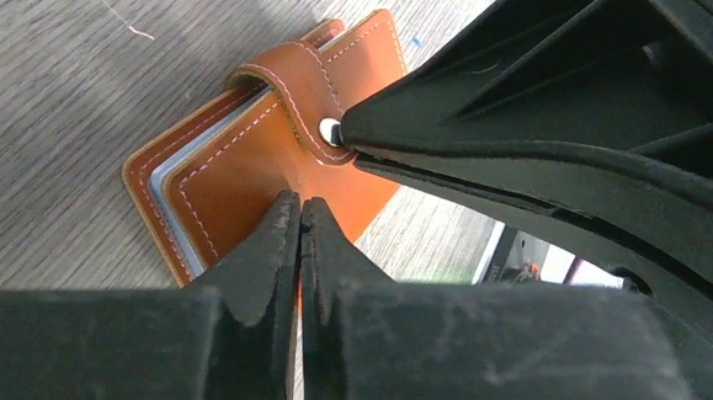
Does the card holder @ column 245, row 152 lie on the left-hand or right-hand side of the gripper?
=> left
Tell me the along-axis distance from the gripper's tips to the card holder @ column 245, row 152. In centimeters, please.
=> 0.7
